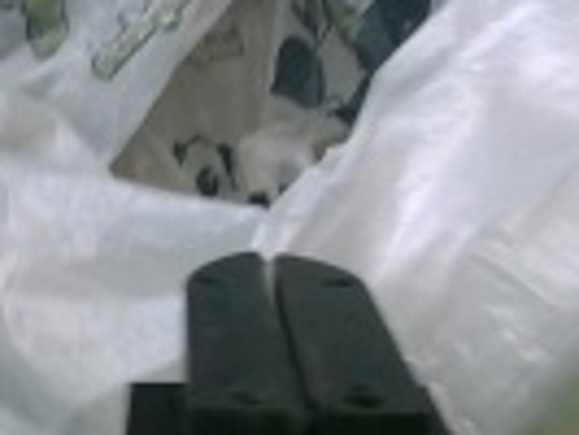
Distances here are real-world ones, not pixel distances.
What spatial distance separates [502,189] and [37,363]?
68 mm

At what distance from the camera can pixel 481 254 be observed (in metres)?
0.122

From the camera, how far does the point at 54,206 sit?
0.154 metres

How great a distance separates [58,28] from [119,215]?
4.89 inches

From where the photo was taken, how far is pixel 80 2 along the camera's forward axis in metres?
0.264

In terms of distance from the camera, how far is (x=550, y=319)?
116 millimetres

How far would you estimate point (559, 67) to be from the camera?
139 mm

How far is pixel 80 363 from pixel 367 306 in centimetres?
5.2

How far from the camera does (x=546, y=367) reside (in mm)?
114

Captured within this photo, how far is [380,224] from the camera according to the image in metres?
0.131

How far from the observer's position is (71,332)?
0.136m

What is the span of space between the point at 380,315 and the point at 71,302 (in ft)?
0.204

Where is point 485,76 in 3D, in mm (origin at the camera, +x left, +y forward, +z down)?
(-28, 143, -20)

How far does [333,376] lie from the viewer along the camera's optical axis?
0.082 meters

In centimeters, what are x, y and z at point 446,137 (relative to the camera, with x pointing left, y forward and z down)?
(-2.2, 13.8, -1.1)

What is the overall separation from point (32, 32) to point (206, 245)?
0.443 ft

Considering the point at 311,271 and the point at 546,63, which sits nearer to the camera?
the point at 311,271

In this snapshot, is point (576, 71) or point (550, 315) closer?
point (550, 315)

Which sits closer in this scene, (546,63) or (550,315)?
(550,315)

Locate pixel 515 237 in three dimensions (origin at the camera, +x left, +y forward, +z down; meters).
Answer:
(-0.028, 0.123, 0.003)
